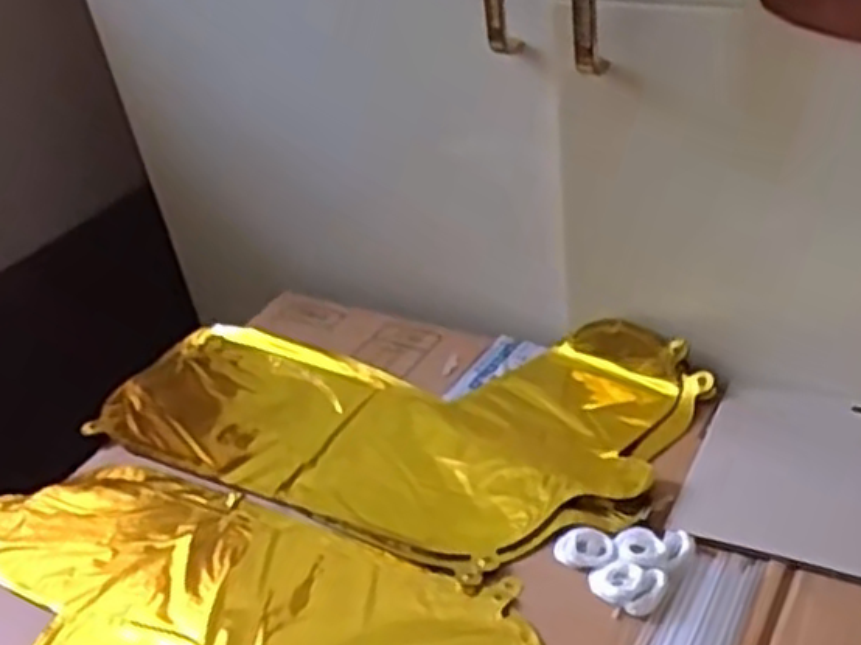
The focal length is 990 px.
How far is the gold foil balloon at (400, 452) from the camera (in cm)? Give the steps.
Edges: (83, 429), (689, 425)
Real size ≈ 43.8 cm
Size in the image = √((689 - 83)² + (429 - 425)²) = 606 px
Depth = focal length × real size / size in the image = 990 × 43.8 / 606 = 71.6 cm
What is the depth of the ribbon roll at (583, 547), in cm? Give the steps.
Edges: (552, 550), (614, 550)
Real size ≈ 3.7 cm
Size in the image = 614 - 552 = 62 px
Depth = focal length × real size / size in the image = 990 × 3.7 / 62 = 59.1 cm
